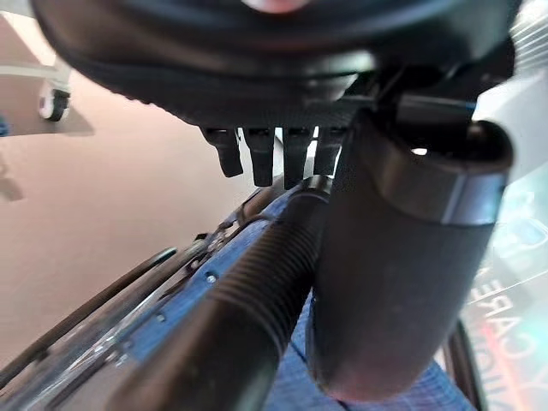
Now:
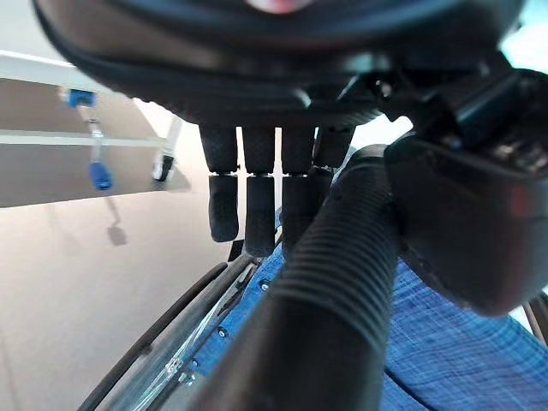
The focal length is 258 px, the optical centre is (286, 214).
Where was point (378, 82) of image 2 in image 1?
on the gripper
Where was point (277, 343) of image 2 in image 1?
on the gripper
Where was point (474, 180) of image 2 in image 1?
moved
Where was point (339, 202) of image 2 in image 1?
on the gripper
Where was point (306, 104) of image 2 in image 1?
on the gripper
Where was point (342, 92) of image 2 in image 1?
on the gripper
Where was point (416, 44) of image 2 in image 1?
on the gripper
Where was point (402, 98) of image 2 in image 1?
on the gripper
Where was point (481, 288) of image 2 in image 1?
on the gripper
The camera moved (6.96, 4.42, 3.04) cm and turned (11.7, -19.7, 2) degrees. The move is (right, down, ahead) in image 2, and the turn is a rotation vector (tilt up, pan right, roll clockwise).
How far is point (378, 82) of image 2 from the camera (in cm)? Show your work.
Same point in image 1: it moves with the camera, so can't triangulate
Depth by eye ≈ 5.8 cm
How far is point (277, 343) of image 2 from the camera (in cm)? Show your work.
Same point in image 1: it moves with the camera, so can't triangulate
Depth by eye ≈ 4.2 cm
